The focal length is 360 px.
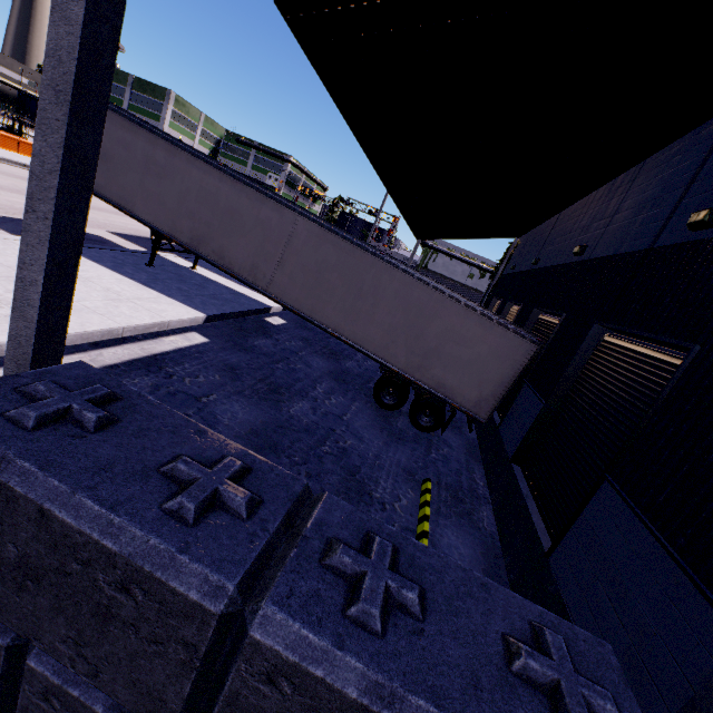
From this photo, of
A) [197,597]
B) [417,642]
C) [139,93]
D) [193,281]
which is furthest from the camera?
[139,93]

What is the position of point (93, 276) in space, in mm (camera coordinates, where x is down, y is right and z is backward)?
(-2025, -6698, -9062)

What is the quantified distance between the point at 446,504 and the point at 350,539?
6.52 meters

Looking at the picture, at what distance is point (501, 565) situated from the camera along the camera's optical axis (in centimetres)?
680

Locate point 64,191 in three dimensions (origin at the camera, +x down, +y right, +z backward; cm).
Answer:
(-116, -204, -249)

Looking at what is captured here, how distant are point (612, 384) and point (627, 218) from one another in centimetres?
446

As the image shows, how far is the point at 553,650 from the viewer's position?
5.92 ft

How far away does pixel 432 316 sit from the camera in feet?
32.7

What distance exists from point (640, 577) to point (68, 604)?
484 centimetres

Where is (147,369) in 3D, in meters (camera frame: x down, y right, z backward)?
(0.26, -4.21, -7.18)

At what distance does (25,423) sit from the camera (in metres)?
1.85

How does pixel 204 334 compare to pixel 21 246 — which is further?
pixel 204 334

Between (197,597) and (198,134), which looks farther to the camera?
(198,134)

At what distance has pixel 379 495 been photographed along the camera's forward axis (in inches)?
275

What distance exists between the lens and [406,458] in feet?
29.0

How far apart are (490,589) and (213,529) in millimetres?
1613

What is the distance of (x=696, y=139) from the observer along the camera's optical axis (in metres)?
6.67

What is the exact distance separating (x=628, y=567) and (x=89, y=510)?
4966 mm

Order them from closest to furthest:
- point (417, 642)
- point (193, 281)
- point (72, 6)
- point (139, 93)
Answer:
point (417, 642)
point (72, 6)
point (193, 281)
point (139, 93)

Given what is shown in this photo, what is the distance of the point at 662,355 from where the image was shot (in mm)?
5215

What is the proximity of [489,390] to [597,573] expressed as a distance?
239 inches

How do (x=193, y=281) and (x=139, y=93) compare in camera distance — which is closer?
(x=193, y=281)

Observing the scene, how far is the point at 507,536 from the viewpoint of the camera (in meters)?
6.70
